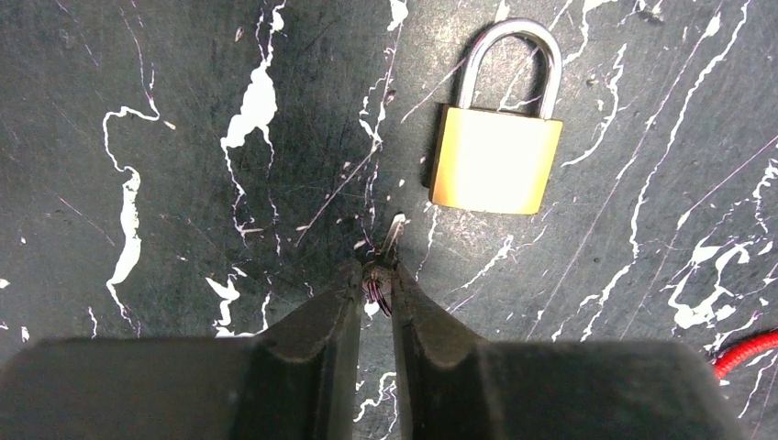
Distance from the fingertips to the brass padlock at pixel (495,146): 6cm.
The distance separating the steel shackle at pixel (525,27) from the fingertips is 9cm.
